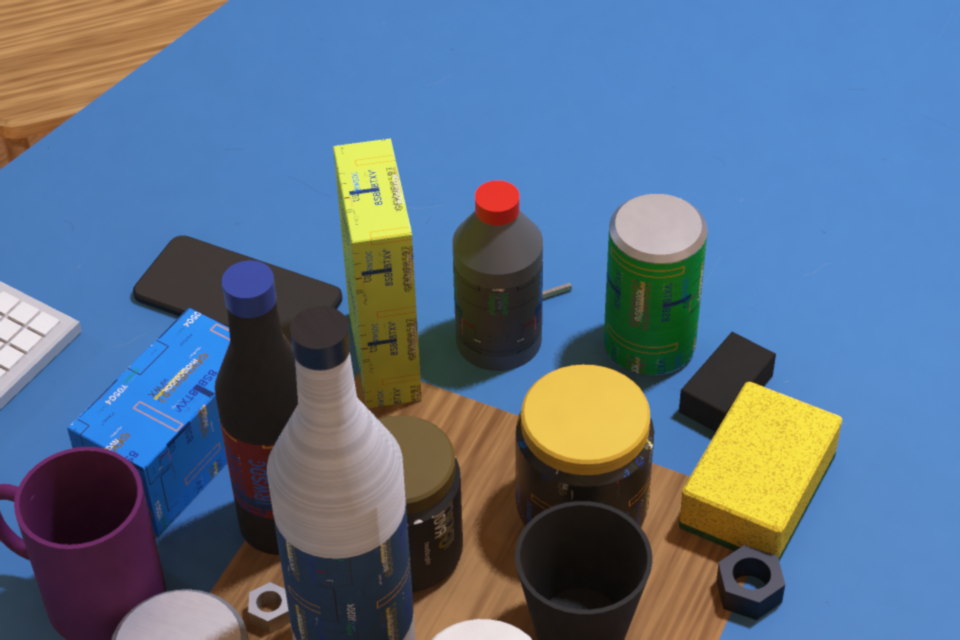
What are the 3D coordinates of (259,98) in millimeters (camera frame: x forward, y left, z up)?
(1573, 180, 180)

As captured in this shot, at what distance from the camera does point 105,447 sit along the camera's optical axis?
4.058ft

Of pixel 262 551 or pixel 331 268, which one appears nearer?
pixel 262 551

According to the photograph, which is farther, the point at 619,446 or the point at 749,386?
the point at 749,386

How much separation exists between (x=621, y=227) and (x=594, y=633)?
283mm

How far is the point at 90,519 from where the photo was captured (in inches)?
48.92

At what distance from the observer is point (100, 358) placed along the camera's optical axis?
4.544 ft

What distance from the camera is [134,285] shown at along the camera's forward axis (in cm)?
142.4

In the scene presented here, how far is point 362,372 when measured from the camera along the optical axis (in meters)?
1.33

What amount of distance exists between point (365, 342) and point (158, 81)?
405 mm

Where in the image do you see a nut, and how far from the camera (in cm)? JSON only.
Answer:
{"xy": [756, 568], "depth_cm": 124.2}

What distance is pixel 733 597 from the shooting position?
1.22 metres

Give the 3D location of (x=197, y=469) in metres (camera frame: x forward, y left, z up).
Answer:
(1.286, 0.188, -0.099)

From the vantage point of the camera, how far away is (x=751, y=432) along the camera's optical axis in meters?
1.28

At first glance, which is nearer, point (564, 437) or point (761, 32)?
point (564, 437)

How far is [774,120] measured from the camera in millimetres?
1545

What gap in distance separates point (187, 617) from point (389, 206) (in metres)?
0.29

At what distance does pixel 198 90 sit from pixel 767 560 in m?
0.64
